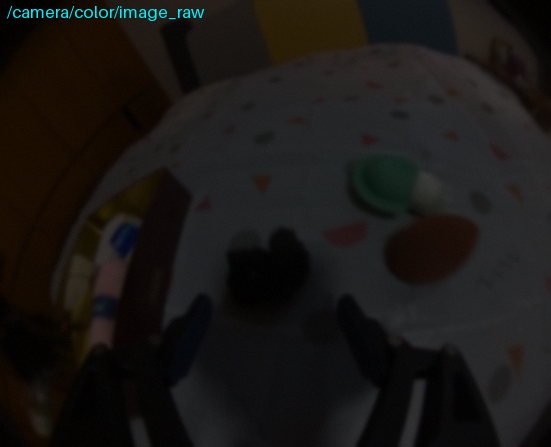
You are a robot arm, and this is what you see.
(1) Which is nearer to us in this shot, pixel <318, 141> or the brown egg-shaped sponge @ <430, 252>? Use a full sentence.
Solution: Pixel <318, 141> and the brown egg-shaped sponge @ <430, 252> differ in depth, and the closer of them is the brown egg-shaped sponge @ <430, 252>.
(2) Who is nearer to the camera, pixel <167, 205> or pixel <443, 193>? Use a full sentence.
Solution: Of the two, pixel <167, 205> and pixel <443, 193>, the one nearest the camera is pixel <443, 193>.
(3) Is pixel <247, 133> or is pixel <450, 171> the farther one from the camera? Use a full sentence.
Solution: Of pixel <247, 133> and pixel <450, 171>, the more distant from the viewpoint is pixel <247, 133>.
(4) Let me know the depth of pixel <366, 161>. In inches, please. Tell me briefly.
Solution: Along the camera's viewing axis, pixel <366, 161> is 6.9in out.
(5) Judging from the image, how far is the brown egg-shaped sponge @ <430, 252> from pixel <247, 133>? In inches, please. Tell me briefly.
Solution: Straight-line distance, the brown egg-shaped sponge @ <430, 252> to pixel <247, 133>: 11.8in.
